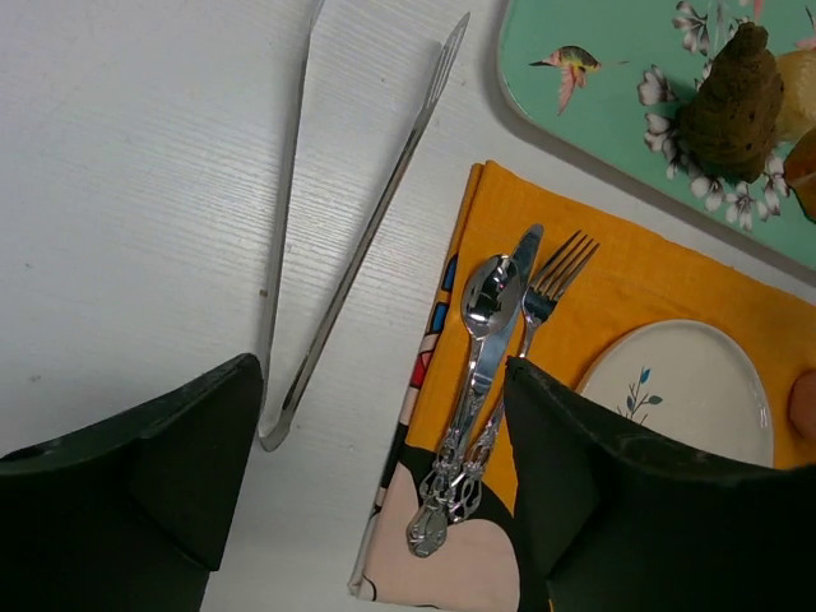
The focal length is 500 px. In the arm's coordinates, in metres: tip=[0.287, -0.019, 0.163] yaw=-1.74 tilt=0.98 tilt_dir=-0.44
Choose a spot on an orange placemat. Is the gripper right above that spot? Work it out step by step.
Orange placemat: pixel (641, 279)
Spot straight below the gripper: (296, 349)
Gap right in the image ≈ 0.244 m
Gap up in the image ≈ 0.049 m
Image right, in the arm's axes = (cos(yaw), sin(yaw)) = (cos(-1.74), sin(-1.74)) = (-0.168, -0.986)
Image up, in the arm's axes = (-sin(yaw), cos(yaw)) = (0.986, -0.168)
Move = gap right × image right + gap up × image up = 0.244 × (-0.168, -0.986) + 0.049 × (0.986, -0.168) = (0.007, -0.249) m
Goal = tip + move = (0.287, -0.019) + (0.007, -0.249) = (0.294, -0.268) m
Length of the move = √(0.007² + (-0.249)²) = 0.249 m
Lined up (within 0.02 m)? 0.249 ≥ 0.02, so no
